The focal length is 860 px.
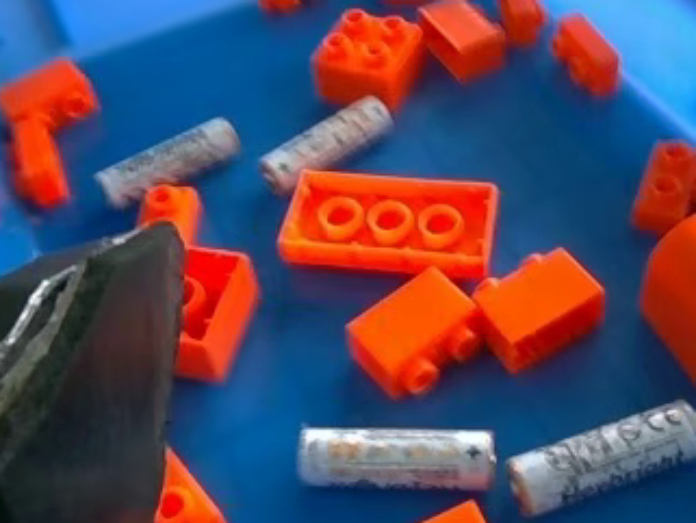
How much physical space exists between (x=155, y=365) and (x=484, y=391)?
0.492 ft

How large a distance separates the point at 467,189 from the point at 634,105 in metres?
0.076

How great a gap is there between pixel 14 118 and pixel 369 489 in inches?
7.13

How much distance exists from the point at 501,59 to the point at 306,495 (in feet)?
0.559

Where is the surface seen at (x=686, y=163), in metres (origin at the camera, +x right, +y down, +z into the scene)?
(0.101, -0.029, 0.250)

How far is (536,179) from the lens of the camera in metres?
0.270

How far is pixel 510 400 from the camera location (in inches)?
8.84

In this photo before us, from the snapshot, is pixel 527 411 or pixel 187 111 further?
pixel 187 111

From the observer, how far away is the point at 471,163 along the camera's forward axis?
0.278 meters

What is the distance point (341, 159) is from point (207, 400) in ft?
0.294

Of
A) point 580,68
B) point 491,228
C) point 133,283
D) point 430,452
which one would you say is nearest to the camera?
point 133,283

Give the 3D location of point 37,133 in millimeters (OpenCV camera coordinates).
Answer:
(-107, -44, 296)

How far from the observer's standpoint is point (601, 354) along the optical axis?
22.9cm

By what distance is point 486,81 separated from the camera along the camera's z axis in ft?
0.991

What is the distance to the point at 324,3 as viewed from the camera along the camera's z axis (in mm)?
342

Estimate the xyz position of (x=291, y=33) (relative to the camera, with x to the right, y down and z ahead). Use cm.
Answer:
(-2.2, -9.0, 33.2)

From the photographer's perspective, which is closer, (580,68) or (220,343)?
(220,343)

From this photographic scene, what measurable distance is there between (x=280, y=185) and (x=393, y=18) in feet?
0.257

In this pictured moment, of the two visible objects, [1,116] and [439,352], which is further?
[1,116]

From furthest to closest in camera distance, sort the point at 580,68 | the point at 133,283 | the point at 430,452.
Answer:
the point at 580,68 → the point at 430,452 → the point at 133,283

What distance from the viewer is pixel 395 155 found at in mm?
286

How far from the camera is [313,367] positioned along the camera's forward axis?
9.36 inches

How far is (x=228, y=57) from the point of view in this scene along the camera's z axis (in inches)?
12.91
